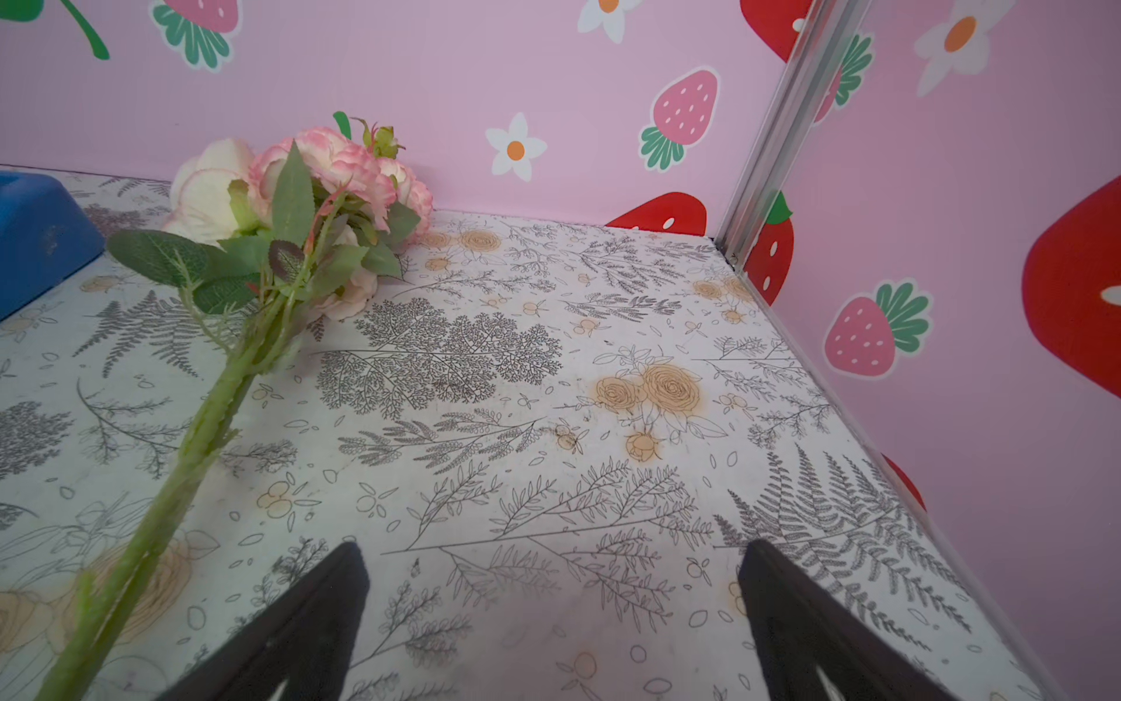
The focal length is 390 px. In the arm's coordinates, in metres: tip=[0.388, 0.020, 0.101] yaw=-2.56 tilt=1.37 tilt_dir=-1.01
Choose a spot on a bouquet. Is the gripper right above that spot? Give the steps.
Bouquet: pixel (278, 242)
Spot straight below the gripper: (524, 681)
Error right in the image ≈ -0.164 m
Error up in the image ≈ 0.170 m
Image right, in the arm's axes = (cos(yaw), sin(yaw)) = (cos(-2.56), sin(-2.56)) = (-0.836, -0.549)
Image up, in the arm's axes = (-sin(yaw), cos(yaw)) = (0.549, -0.836)
Move = error right × image right + error up × image up = -0.164 × (-0.836, -0.549) + 0.170 × (0.549, -0.836) = (0.230, -0.052) m
Target = tip + move = (0.388, 0.020) + (0.230, -0.052) = (0.618, -0.032) m
Distance to move = √(0.230² + (-0.052)²) = 0.236 m
Lined up (within 0.02 m)? 0.236 ≥ 0.02, so no
